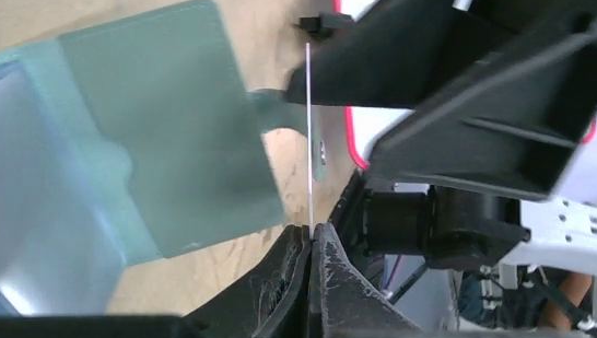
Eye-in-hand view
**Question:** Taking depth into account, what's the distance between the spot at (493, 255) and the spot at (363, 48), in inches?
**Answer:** around 10.9 inches

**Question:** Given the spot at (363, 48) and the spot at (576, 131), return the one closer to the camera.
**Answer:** the spot at (576, 131)

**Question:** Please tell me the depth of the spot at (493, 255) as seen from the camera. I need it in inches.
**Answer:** around 15.5 inches

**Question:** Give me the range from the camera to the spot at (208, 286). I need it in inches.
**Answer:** around 10.9 inches

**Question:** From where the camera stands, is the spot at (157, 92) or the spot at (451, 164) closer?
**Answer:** the spot at (451, 164)

